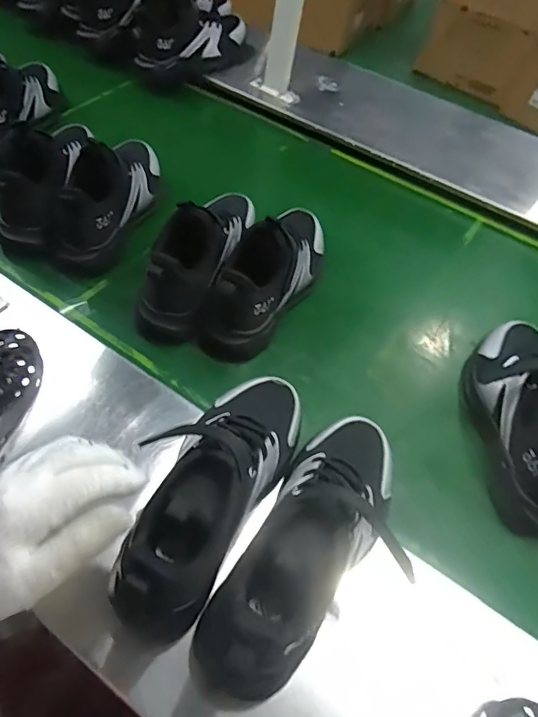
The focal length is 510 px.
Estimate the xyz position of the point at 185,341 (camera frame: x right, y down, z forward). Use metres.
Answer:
(-0.100, -0.020, 0.588)

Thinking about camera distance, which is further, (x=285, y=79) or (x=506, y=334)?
(x=285, y=79)

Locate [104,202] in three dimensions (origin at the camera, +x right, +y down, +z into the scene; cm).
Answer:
(-20.3, -19.0, 60.7)

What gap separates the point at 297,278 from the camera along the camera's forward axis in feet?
2.044

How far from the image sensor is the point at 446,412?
1.979ft

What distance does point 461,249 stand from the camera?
784mm

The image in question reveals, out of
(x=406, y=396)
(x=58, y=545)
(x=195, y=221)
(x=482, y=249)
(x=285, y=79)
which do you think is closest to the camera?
(x=58, y=545)

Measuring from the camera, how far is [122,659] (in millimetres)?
467

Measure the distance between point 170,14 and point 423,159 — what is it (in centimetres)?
49.5

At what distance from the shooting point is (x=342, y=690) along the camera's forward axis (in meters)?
0.470

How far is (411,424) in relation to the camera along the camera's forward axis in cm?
59.6

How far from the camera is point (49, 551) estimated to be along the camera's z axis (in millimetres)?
290

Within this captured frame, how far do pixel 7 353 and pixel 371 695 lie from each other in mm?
470

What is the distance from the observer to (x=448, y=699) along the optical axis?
1.415 feet

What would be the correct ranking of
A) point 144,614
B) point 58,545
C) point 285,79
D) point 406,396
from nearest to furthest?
point 58,545, point 144,614, point 406,396, point 285,79

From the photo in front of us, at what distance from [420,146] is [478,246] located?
0.250 meters

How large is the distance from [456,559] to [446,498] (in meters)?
0.063

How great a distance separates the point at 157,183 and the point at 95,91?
1.067 feet

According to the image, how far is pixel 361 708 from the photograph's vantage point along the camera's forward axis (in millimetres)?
456

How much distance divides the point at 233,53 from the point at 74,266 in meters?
0.574

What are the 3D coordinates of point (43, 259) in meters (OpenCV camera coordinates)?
(-0.294, -0.129, 0.635)

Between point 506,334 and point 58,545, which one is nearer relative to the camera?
point 58,545

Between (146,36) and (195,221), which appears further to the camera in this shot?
(146,36)
